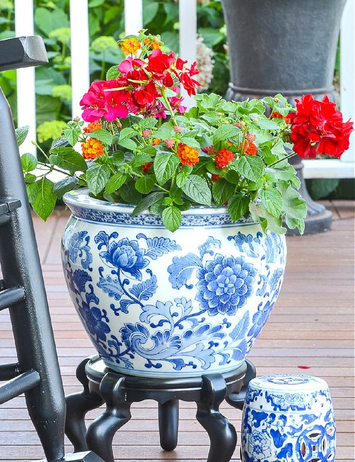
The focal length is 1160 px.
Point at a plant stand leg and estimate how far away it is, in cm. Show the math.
Position in the image: (80, 410)
Endpoints: (75, 452), (86, 358)
Size in pixels = sqrt((86 - 75)^2 + (452 - 358)^2) = 95 px
Real size ≈ 17.5 cm
Distance from the camera = focal length * real size / size in pixels = 1160 * 17.5 / 95 = 213.7 cm
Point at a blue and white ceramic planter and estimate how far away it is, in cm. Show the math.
Position in the image: (169, 286)
Endpoints: (64, 262), (270, 308)
Size in pixels = sqrt((270 - 64)^2 + (308 - 262)^2) = 211 px
Real size ≈ 35.7 cm
Distance from the camera = focal length * real size / size in pixels = 1160 * 35.7 / 211 = 196.3 cm
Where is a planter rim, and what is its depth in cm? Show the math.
Position in the image: (145, 217)
Endpoints: (64, 202), (255, 222)
Size in pixels = sqrt((255 - 64)^2 + (222 - 202)^2) = 192 px
Real size ≈ 32.3 cm
Distance from the camera = focal length * real size / size in pixels = 1160 * 32.3 / 192 = 195.1 cm
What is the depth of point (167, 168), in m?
1.914
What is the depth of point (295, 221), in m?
2.023
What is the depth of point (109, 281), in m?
1.958
